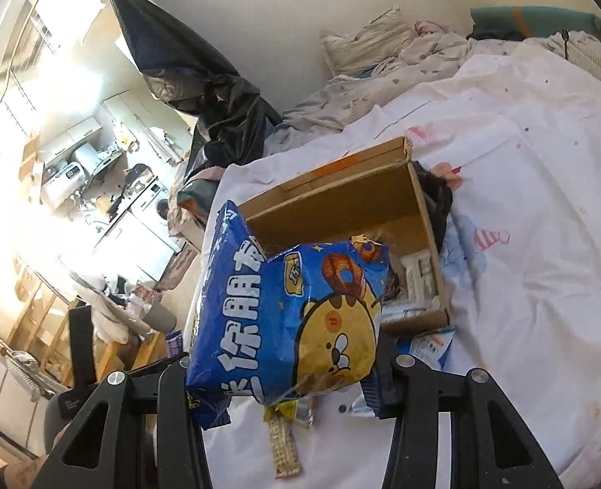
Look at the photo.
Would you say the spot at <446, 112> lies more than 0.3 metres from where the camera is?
Yes.
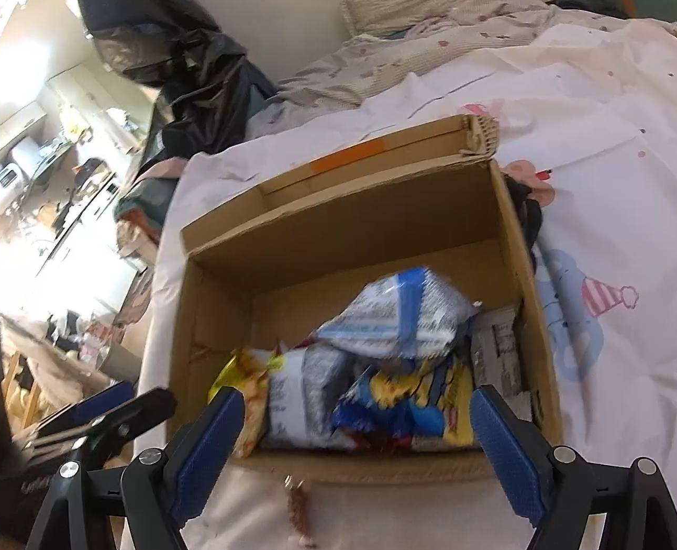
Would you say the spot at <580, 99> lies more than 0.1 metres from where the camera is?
Yes.
